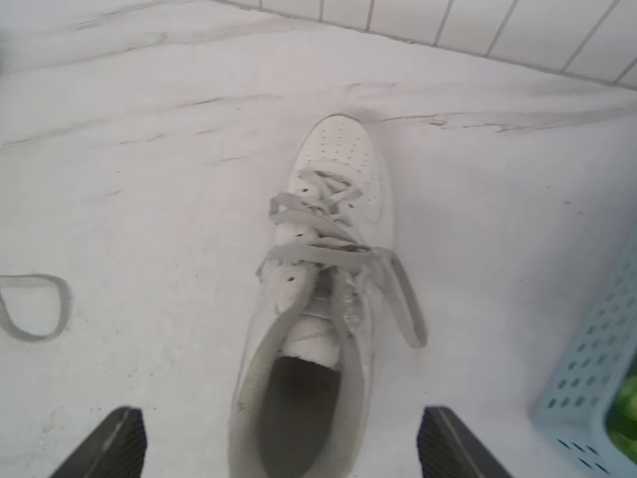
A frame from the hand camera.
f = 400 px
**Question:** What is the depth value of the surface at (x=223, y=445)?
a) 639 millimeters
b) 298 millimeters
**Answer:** b)

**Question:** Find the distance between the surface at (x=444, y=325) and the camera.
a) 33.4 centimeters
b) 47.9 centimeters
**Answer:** a)

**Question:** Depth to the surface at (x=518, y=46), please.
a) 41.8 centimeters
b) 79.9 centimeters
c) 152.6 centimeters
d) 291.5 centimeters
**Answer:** a)

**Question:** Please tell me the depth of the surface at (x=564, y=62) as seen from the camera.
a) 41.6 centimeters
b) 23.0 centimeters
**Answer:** a)

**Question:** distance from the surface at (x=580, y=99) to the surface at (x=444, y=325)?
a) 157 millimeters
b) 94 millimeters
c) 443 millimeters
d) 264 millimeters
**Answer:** d)

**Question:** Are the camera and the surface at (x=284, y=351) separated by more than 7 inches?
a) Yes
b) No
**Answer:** a)

